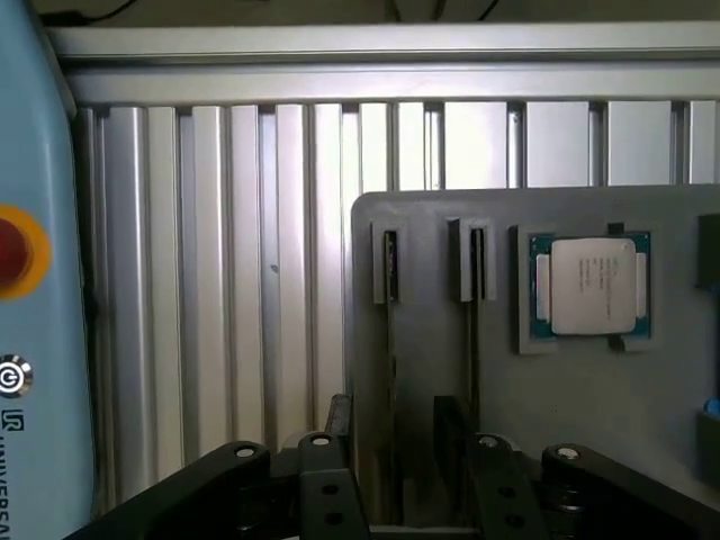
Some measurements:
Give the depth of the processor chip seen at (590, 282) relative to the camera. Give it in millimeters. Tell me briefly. About 192 mm.
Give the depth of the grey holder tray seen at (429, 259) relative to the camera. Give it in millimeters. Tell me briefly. About 205 mm.
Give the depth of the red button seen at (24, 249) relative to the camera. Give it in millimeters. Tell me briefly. About 168 mm.
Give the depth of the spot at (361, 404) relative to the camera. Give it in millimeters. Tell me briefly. About 209 mm.
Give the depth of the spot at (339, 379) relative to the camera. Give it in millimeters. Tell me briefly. About 217 mm.
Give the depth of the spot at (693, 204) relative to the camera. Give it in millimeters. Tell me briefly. About 204 mm.
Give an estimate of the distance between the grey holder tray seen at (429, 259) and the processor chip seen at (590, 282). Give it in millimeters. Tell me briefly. 70 mm or so.
